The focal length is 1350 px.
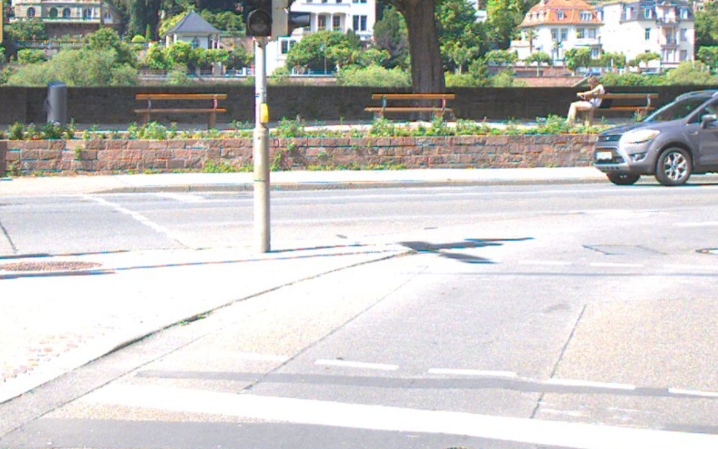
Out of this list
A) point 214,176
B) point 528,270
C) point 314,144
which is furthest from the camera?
point 314,144

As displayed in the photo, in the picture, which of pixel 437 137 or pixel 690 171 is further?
pixel 437 137

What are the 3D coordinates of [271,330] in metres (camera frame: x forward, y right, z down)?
(9.47, -0.61, 0.70)

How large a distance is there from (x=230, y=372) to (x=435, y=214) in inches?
410

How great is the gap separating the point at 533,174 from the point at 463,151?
2.06m

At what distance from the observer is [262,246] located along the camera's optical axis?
13508 mm

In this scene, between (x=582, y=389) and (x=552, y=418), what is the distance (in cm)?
70

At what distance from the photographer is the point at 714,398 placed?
306 inches

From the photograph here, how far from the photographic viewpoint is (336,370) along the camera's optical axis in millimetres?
8091

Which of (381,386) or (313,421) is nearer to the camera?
(313,421)

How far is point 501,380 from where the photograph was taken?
799cm

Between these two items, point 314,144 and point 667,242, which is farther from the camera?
point 314,144

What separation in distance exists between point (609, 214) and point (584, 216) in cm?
62

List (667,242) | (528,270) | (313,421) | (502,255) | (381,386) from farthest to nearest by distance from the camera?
1. (667,242)
2. (502,255)
3. (528,270)
4. (381,386)
5. (313,421)

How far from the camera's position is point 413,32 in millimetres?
35721

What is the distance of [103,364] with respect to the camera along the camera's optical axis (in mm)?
8175

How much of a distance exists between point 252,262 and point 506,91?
28509 millimetres

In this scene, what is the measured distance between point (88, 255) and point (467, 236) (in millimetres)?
4486

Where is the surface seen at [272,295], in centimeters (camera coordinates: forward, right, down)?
(1100, -70, 54)

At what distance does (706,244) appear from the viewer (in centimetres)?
1551

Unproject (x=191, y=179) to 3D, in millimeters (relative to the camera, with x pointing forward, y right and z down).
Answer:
(25388, -3174, -816)

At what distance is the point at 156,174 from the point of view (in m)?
26.5

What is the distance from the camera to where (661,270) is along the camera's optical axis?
1331 cm
